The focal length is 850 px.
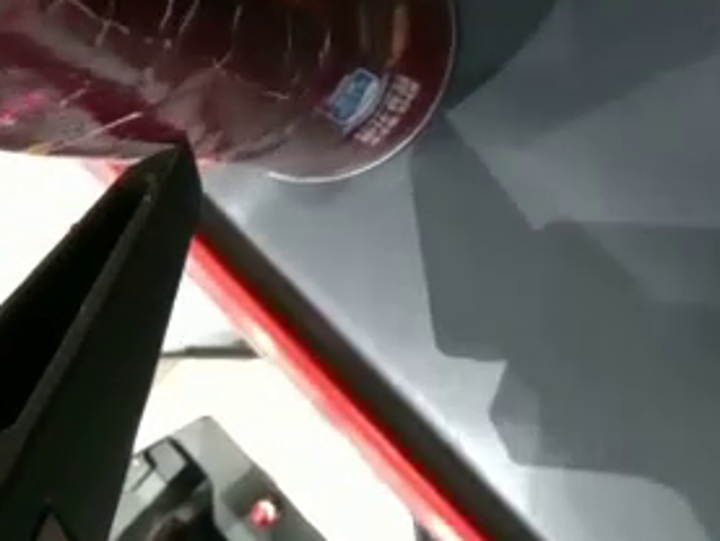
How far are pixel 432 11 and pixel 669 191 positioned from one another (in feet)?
0.220

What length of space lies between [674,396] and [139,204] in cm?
12.9

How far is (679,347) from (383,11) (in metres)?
0.099

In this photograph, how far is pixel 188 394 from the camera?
1040 mm

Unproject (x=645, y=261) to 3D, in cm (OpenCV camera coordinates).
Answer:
(6.4, -0.2, 18.7)

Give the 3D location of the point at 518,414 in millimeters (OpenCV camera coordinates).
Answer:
(36, 33, 194)

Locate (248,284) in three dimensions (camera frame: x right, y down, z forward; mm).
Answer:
(-26, 3, 208)

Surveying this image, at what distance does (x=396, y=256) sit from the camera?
203mm

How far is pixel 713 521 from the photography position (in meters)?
0.183

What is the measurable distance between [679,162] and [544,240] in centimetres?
3.5

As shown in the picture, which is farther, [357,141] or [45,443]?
[357,141]

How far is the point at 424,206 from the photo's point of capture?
0.660 feet

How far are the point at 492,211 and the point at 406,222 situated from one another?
2.1 centimetres

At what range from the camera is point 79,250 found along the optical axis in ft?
0.334

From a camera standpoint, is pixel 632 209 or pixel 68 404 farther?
pixel 632 209

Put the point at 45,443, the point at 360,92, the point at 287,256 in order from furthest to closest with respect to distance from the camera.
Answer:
the point at 287,256 > the point at 360,92 > the point at 45,443

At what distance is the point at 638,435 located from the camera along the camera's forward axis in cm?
18.7

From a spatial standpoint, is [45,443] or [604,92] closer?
[45,443]

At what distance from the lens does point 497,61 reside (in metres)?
0.197

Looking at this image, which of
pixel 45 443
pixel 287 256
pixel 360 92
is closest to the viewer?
pixel 45 443

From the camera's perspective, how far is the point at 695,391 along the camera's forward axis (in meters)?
0.185

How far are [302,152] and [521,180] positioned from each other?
61 mm

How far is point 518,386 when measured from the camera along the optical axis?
0.194 metres
